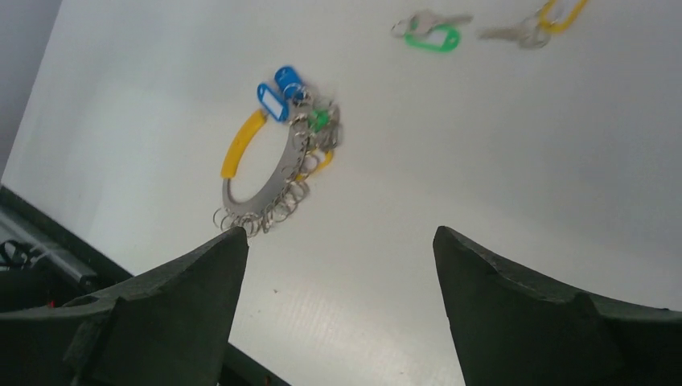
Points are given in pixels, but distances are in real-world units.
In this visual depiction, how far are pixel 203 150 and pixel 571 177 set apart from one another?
356mm

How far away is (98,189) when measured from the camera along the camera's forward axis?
1.531 ft

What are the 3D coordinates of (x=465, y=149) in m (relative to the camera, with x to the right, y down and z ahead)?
(0.095, -0.034, 0.272)

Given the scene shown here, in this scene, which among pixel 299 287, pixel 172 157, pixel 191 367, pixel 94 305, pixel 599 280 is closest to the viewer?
pixel 94 305

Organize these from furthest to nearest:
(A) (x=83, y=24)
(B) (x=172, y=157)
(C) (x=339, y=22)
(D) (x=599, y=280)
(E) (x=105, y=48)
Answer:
(A) (x=83, y=24), (E) (x=105, y=48), (B) (x=172, y=157), (C) (x=339, y=22), (D) (x=599, y=280)

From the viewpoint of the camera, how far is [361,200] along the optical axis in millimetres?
303

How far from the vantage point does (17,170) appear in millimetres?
566

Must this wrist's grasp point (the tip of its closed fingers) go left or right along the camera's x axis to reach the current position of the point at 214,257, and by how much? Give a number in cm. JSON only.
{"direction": "left", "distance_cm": 3.9}

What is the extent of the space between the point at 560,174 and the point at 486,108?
0.073 meters

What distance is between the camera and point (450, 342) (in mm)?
258

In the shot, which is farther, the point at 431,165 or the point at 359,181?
the point at 359,181

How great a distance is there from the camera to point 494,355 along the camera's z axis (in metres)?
0.090

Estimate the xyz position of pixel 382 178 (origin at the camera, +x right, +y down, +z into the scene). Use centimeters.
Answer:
(3.3, -1.3, 29.8)

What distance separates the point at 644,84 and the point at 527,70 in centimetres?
7.2

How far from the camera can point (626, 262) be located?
0.721 feet

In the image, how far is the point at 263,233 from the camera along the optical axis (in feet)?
1.122

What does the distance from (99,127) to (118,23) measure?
0.156m

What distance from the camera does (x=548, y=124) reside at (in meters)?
0.249

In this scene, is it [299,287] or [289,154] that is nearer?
[299,287]

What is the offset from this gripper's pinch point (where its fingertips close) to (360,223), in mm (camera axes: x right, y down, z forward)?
(16, 9, 151)

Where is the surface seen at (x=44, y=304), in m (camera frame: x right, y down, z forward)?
(-0.388, 0.144, 0.444)

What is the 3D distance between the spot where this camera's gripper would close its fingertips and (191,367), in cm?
7.5

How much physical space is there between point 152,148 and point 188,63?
115 mm

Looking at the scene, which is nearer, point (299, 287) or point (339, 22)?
point (299, 287)

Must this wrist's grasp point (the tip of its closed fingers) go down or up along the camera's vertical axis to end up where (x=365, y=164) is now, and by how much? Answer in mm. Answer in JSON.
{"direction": "up", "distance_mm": 42}

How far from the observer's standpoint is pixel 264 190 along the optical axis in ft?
1.141

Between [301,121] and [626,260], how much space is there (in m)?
0.277
